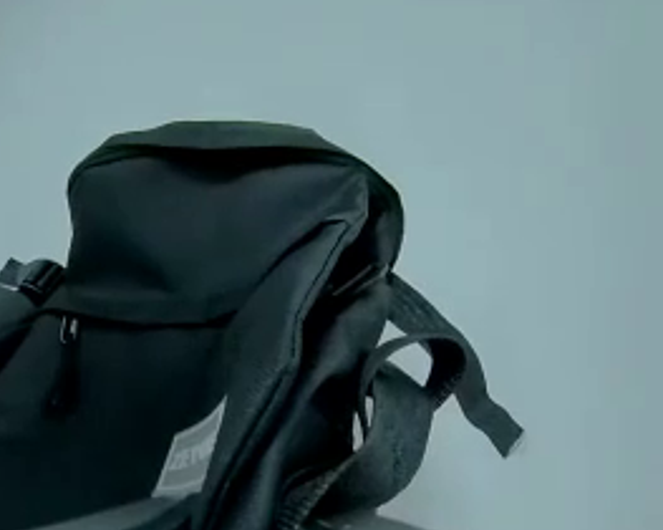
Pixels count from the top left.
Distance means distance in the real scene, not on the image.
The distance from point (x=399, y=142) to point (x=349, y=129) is 6.9 cm.
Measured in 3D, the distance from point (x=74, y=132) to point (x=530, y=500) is 98.8 cm.
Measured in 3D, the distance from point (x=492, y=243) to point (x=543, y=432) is 24.2 cm.
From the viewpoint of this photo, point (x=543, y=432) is 44.2 cm away.
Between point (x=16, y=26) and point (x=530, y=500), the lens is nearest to point (x=530, y=500).
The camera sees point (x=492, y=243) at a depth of 46.8 cm.
